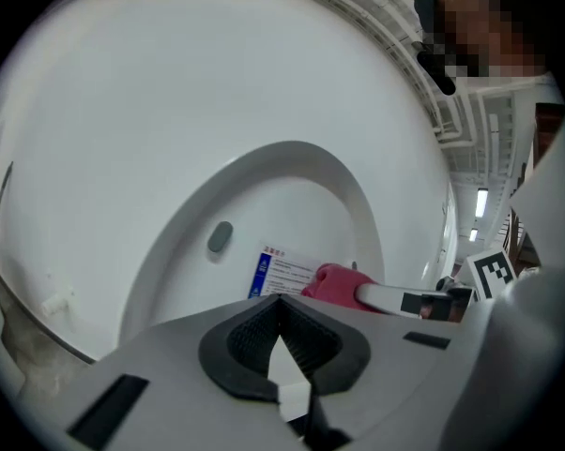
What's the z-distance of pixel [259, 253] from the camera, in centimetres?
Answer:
18.7 centimetres, roughly.
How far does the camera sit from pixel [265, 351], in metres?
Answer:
Looks like 0.078 metres.
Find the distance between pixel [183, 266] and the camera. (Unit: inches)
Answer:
Around 5.3 inches.
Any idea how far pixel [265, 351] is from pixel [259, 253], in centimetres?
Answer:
My estimate is 12.1 centimetres.
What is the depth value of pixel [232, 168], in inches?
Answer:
I'd say 5.4 inches.
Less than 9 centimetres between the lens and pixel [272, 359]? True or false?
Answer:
false
